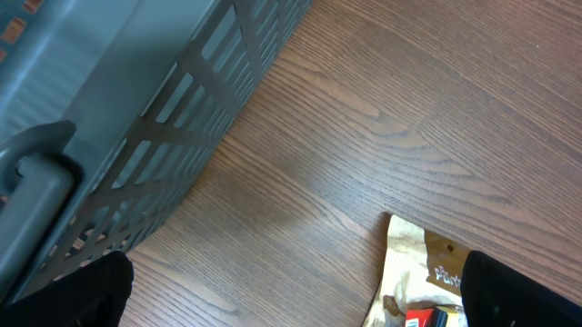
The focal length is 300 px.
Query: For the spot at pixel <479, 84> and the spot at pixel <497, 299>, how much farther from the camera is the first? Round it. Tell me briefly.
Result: Roughly 27 cm farther from the camera.
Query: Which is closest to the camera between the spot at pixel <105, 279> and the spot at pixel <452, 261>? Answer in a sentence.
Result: The spot at pixel <105, 279> is closer.
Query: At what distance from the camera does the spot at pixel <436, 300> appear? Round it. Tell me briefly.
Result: About 31 cm from the camera.
